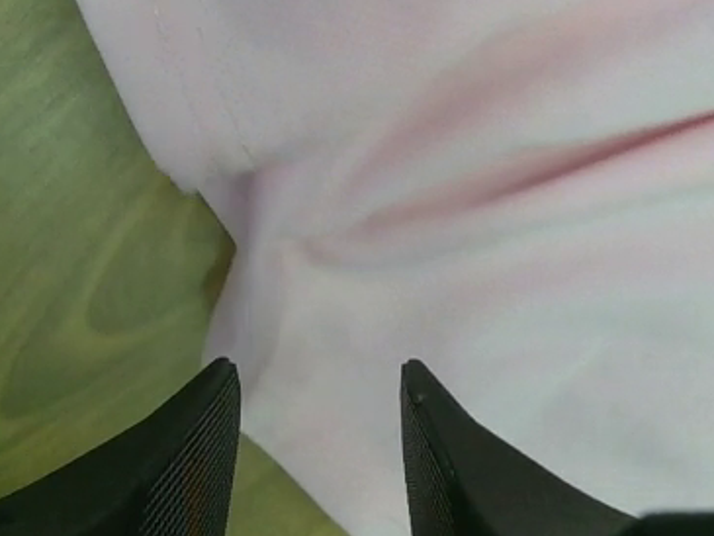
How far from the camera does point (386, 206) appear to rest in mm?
181

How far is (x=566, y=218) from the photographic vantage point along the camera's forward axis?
0.644ft

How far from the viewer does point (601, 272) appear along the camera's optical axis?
0.20m

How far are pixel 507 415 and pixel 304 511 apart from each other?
0.216ft

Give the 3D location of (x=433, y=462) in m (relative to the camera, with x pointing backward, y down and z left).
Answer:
(-0.094, 0.024, -0.009)

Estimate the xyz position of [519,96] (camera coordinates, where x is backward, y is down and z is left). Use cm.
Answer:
(-17.5, -3.9, -3.7)

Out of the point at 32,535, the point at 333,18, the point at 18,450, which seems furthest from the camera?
the point at 18,450

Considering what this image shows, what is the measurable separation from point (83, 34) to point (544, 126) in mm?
104

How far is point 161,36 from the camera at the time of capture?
0.15 m

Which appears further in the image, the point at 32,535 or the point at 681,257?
the point at 681,257

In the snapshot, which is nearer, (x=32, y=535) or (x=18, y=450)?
(x=32, y=535)

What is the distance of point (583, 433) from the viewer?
0.23 meters

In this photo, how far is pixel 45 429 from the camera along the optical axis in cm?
20.0

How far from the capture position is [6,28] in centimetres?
16.1

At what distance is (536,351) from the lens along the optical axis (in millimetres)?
211

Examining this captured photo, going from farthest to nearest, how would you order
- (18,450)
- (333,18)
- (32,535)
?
(18,450) > (333,18) > (32,535)

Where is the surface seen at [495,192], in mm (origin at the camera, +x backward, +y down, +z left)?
(-190, -19, -34)

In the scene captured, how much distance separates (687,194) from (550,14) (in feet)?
0.20

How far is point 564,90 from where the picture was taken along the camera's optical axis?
17.6cm

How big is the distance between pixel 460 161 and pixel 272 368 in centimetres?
7.2

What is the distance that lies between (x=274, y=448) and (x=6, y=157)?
0.317ft

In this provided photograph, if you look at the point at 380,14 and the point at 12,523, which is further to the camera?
the point at 380,14

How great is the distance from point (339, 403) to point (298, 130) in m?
0.08
